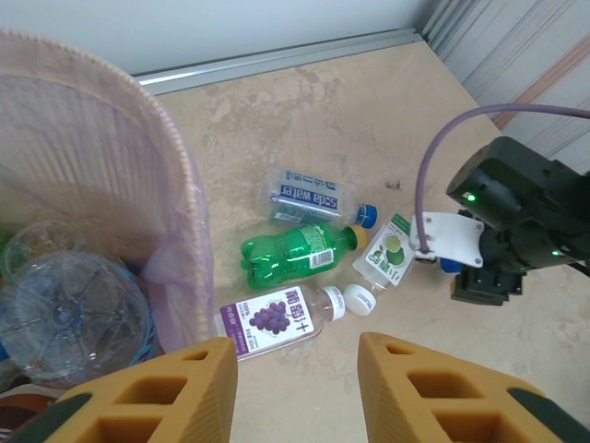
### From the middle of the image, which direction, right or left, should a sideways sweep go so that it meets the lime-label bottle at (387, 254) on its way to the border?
right

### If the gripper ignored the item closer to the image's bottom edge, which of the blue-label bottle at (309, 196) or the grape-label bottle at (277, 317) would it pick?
the blue-label bottle

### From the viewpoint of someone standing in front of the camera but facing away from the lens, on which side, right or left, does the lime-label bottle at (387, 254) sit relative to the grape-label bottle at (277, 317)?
right

